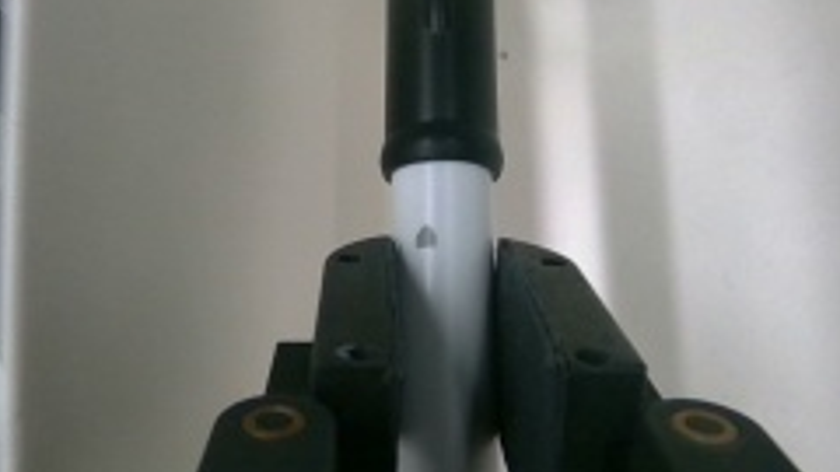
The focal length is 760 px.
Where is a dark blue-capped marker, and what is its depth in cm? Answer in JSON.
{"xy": [442, 1], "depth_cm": 9.9}
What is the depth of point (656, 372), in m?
0.186
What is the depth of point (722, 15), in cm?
19.1
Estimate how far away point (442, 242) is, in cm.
9.3
